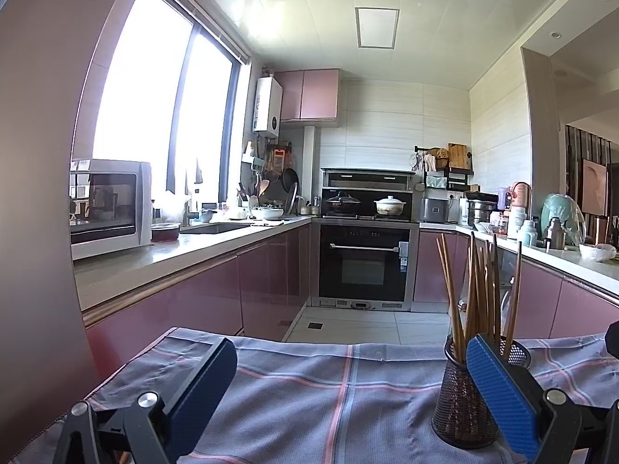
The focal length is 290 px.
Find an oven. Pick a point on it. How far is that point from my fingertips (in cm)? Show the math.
Where the fingertips would meet: at (350, 331), depth ≈ 13.1 cm
Oven: at (366, 259), depth ≈ 245.8 cm
Forward = object depth − fingertip depth = 245.8 − 13.1 = 232.7 cm
Right of the fingertips ≈ 12.7 cm
Down from the fingertips ≈ -1.2 cm
Distance = √(forward² + right² + down²) = √(232.7² + 12.7² + (-1.2)²) = 233.0 cm
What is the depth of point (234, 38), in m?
1.621
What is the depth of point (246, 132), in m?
2.180
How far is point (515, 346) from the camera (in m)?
0.260
